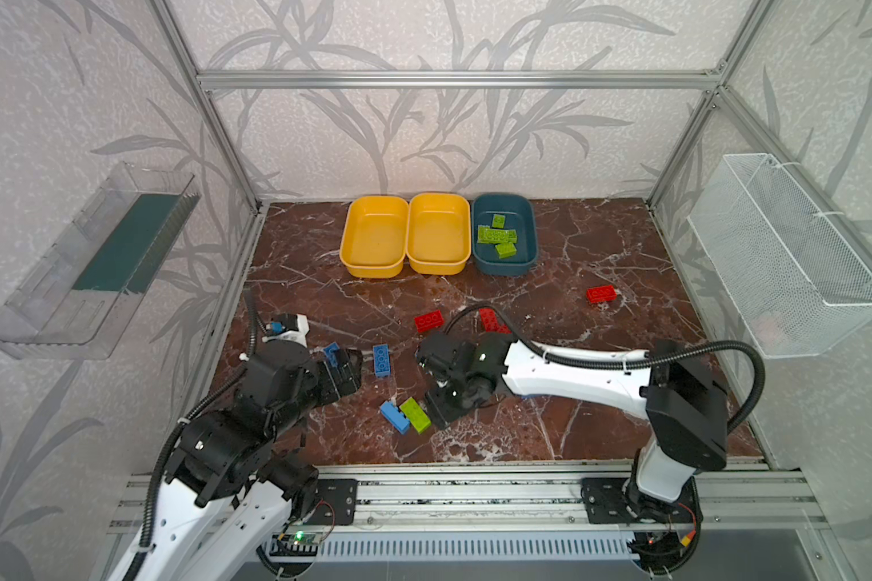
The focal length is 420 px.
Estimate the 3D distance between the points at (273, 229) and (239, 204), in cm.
14.0
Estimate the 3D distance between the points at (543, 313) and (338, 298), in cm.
49.7
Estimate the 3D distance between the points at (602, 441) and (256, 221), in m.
1.046
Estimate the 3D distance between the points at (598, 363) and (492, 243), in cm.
62.8
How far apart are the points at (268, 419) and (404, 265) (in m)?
0.604
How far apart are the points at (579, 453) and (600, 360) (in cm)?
41.0
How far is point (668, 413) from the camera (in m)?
0.424
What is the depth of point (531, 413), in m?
0.855
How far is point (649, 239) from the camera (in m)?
1.155
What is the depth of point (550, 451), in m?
0.807
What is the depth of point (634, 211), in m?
1.219
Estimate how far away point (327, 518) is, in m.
0.730
